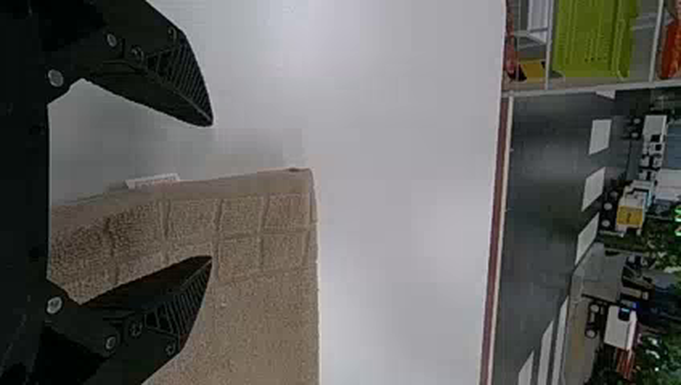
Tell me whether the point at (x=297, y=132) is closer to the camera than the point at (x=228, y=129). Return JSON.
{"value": false}
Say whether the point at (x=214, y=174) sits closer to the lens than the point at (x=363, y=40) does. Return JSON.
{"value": true}
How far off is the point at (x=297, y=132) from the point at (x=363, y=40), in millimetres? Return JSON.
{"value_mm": 102}
